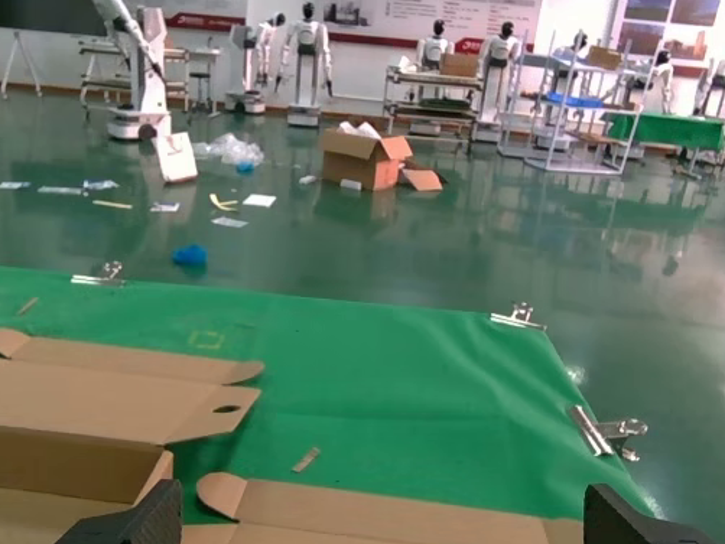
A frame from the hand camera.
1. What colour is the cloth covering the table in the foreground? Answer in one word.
Green
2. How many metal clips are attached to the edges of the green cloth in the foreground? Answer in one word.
Three
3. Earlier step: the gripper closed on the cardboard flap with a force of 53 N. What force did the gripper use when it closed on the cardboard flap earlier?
53 N
4. what depth is the lid at 389,541 at
0.42 meters
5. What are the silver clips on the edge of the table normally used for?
They are used to hold sheets of material, such as paper or cloth, firmly in place.
